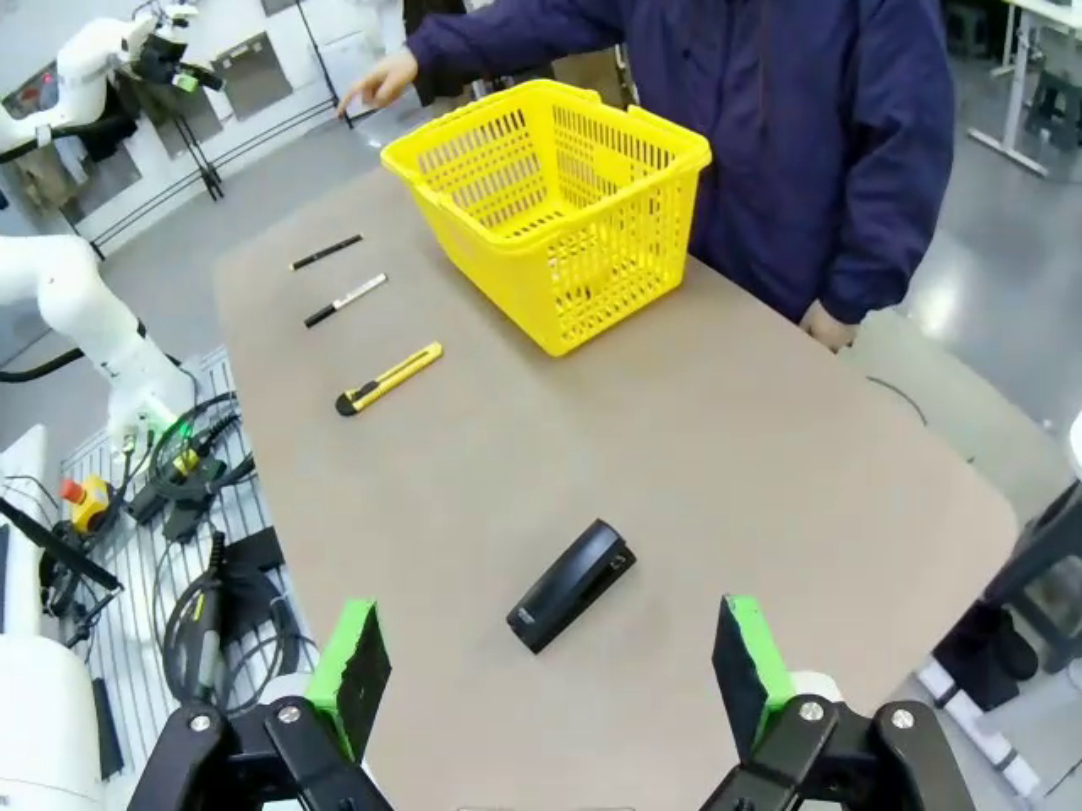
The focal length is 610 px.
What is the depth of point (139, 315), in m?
2.82
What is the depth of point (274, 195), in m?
3.27
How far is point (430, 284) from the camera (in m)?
0.82
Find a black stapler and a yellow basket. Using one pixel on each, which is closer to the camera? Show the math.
Black stapler: at (595, 561), depth ≈ 47.0 cm
Yellow basket: at (553, 193), depth ≈ 85.9 cm
Compare the depths: 47.0 < 85.9
Answer: black stapler
